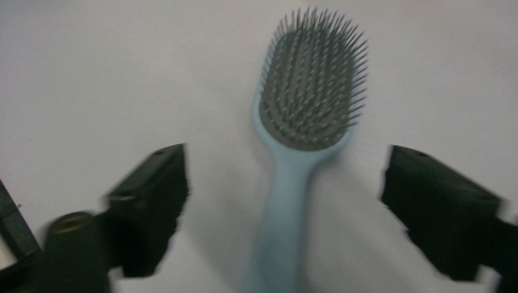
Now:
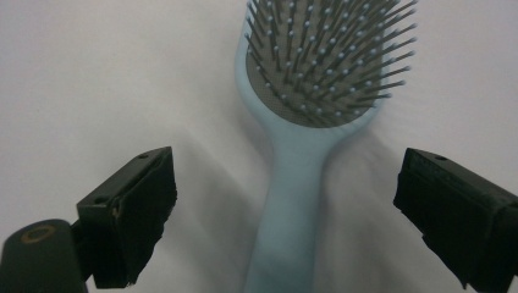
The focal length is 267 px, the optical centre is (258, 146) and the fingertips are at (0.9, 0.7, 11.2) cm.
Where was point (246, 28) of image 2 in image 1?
[260, 87]
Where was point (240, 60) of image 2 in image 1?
[255, 107]
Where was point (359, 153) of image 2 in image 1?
[337, 173]
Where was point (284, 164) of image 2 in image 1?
[281, 175]
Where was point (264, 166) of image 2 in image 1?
[267, 180]
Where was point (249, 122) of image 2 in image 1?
[259, 148]
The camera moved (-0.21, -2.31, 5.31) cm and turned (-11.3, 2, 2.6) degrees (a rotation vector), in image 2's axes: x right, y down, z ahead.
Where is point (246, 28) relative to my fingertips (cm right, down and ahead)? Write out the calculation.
Match in image 1: (260, 87)
Lens distortion: small
With the camera's turn undone = (260, 87) rotated by (11.3, -2, -2.6) degrees = (246, 29)
Disparity in y = 29 - 28 = 1 px, too small to triangulate
Depth by eye ≈ 10.2 cm
Right of the camera = (x - centre x) × depth / focal length = (246 - 258) × 10.2 / 267 = -0.5 cm
Down from the camera = (y - centre y) × depth / focal length = (28 - 146) × 10.2 / 267 = -4.5 cm
From the fingertips = (right, down, depth) - fingertips = (-0.5, -4.5, 10.2) - (0.9, 0.7, 11.2) = (-1.4, -5.2, -1.0) cm
Would the fingertips close on that exact spot? no
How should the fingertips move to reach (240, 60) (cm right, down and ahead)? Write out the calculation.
Match in image 1: (255, 107)
Lens distortion: small
With the camera's turn undone = (255, 107) rotated by (11.3, -2, -2.6) degrees = (242, 51)
Disparity in y = 51 - 60 = -9 px, too small to triangulate
Depth by eye ≈ 11.2 cm
Right of the camera = (x - centre x) × depth / focal length = (240 - 258) × 11.2 / 267 = -0.8 cm
Down from the camera = (y - centre y) × depth / focal length = (60 - 146) × 11.2 / 267 = -3.6 cm
From the fingertips = (right, down, depth) - fingertips = (-0.8, -3.6, 11.2) - (0.9, 0.7, 11.2) = (-1.7, -4.3, 0.0) cm
Would the fingertips close on that exact spot? no
